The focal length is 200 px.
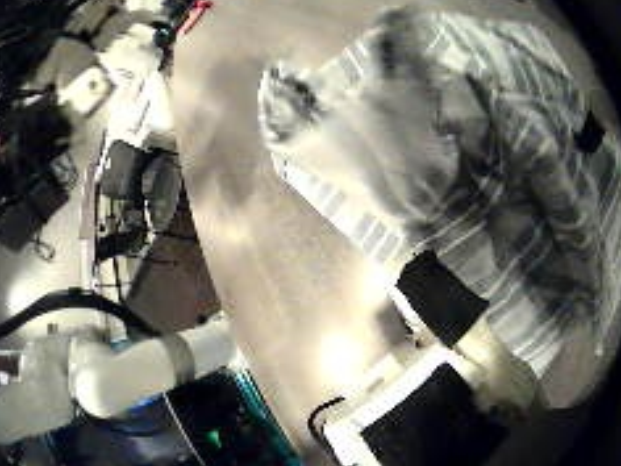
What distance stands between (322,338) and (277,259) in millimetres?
105

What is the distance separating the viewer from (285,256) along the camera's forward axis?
23.2cm

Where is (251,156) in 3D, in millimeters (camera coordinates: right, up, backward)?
(-82, 110, -265)

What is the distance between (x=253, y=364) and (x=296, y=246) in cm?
18.6

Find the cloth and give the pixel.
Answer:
[464, 132]

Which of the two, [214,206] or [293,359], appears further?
[214,206]

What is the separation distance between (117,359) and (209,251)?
228mm

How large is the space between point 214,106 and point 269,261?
327 mm

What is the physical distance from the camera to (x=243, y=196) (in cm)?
26.7

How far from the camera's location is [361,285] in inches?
7.55

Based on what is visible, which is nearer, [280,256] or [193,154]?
[280,256]

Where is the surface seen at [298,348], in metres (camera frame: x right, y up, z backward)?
(-0.010, -0.138, -0.218)

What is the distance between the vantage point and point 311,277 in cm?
21.6

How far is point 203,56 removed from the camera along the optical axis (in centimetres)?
37.5

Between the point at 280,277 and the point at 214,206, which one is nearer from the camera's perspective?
the point at 280,277

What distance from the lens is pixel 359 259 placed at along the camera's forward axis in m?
0.195

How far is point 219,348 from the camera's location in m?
0.317

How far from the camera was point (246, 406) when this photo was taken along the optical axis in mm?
355
